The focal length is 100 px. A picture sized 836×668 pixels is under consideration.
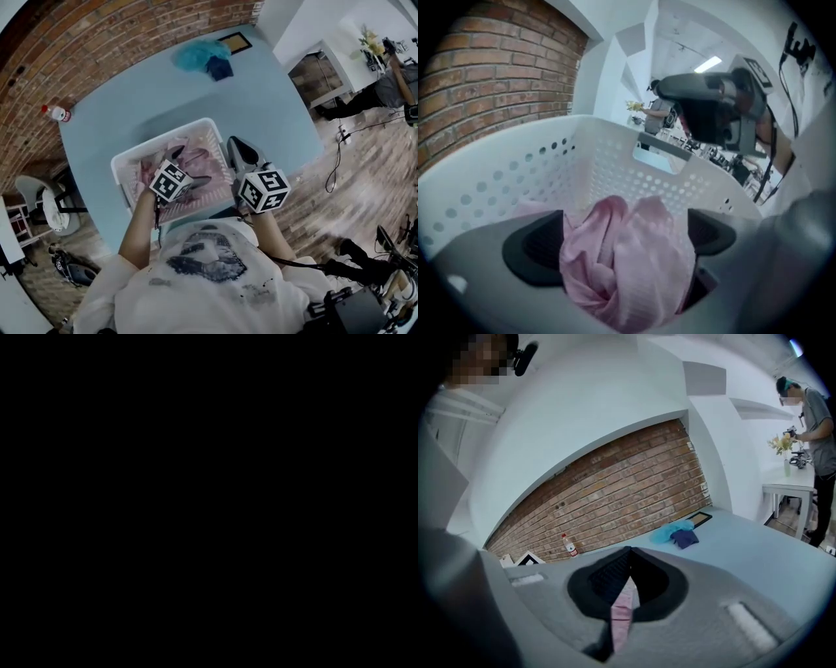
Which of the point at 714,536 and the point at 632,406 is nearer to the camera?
the point at 714,536

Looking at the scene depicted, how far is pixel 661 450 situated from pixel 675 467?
0.15m

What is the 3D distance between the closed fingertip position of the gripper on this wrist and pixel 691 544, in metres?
0.43

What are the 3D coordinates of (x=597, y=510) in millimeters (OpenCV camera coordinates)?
(-223, 85, 681)

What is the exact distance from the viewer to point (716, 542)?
1.027 ft

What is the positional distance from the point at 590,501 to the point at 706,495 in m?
0.85

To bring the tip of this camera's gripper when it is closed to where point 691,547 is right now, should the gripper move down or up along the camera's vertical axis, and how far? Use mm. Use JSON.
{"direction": "down", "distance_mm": 164}

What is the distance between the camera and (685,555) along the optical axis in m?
0.35

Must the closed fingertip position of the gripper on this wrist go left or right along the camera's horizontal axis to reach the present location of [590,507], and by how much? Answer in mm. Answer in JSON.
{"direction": "left", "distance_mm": 265}

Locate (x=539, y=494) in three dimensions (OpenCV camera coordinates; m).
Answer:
(-0.788, -0.033, 0.695)

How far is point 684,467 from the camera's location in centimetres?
60.6

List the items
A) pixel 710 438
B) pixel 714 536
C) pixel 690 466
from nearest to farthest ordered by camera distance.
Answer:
pixel 714 536
pixel 710 438
pixel 690 466

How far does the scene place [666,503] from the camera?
25.44 inches

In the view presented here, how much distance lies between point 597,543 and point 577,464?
62.0 cm

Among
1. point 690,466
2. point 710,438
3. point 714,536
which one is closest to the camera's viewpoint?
point 714,536

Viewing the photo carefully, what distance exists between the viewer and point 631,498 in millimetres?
655

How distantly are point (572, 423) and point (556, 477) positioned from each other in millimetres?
413

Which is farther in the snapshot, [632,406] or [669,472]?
[669,472]

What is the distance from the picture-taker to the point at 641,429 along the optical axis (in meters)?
0.59

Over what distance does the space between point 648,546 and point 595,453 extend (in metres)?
0.68

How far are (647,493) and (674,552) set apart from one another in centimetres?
38.5

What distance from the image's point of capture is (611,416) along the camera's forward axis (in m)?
0.46

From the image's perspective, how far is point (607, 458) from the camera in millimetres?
629

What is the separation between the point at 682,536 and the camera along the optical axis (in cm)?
42.1

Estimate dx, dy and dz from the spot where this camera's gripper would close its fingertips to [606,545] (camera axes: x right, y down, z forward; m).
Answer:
(-0.165, 0.314, 0.607)

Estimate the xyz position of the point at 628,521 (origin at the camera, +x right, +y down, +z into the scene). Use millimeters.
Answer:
(-4, 157, 677)

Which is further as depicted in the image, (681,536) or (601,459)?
(601,459)
